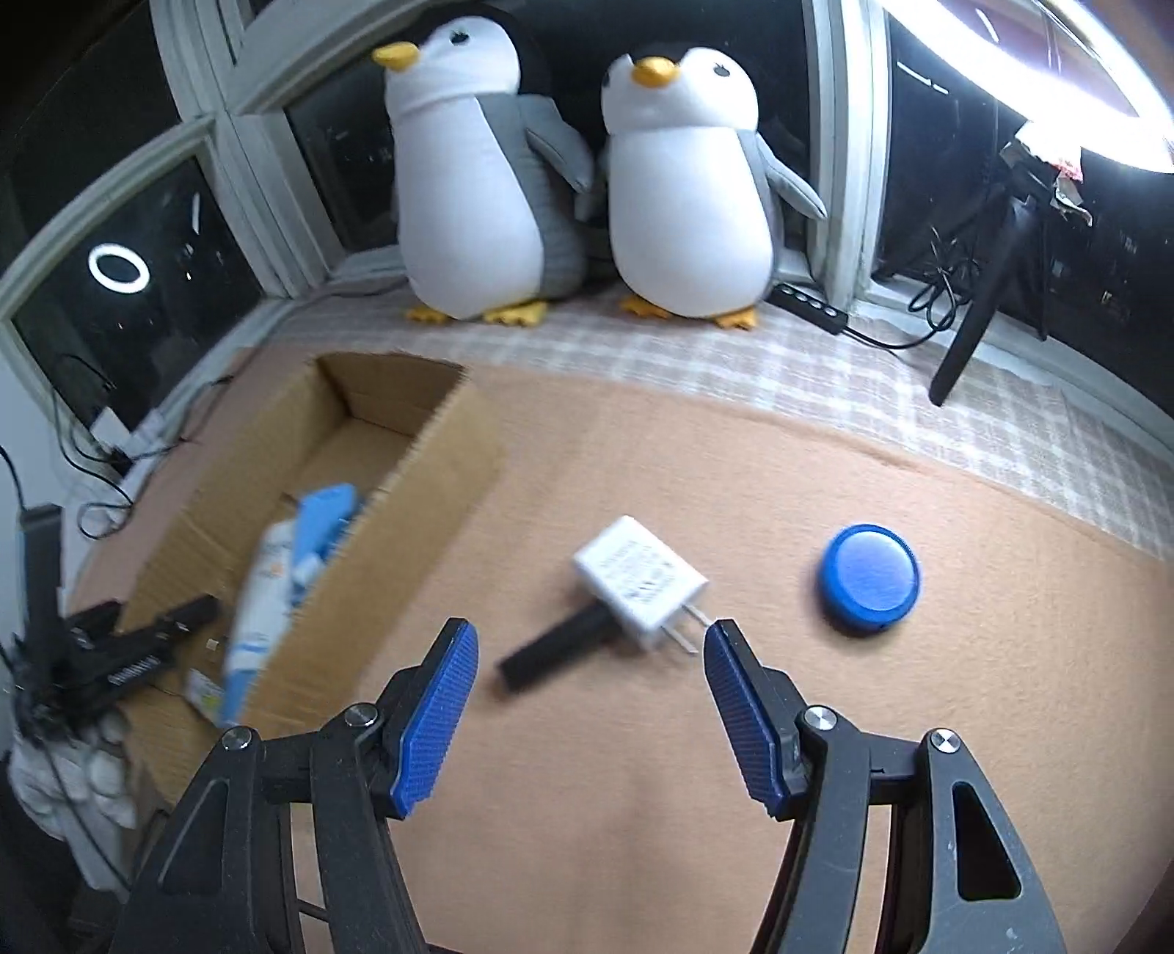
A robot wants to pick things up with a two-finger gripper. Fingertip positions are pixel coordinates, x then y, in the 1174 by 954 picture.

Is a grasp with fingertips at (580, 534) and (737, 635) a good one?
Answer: Yes

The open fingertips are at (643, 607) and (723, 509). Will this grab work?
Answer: No

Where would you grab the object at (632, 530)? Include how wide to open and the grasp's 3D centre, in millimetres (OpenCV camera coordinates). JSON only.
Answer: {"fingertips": [[552, 566], [742, 600]], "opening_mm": 86, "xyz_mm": [24, 32, 194]}

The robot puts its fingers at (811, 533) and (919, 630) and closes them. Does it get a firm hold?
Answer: Yes

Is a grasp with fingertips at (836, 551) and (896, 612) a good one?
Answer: No

